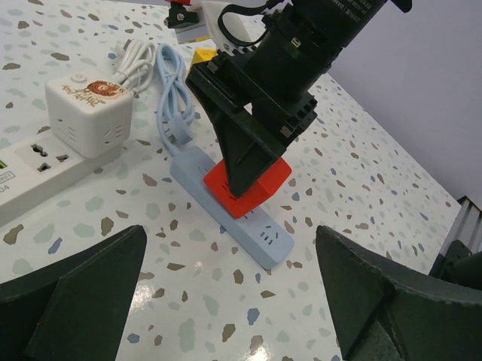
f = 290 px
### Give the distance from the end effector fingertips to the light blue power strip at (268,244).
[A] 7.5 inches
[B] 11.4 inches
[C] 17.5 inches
A

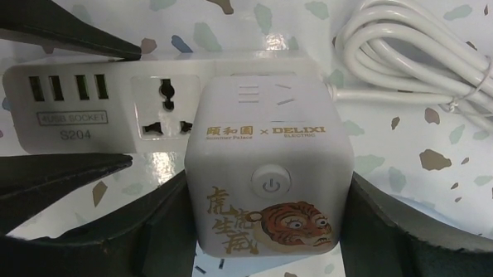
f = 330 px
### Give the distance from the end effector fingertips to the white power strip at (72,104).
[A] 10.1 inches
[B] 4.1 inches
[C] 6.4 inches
B

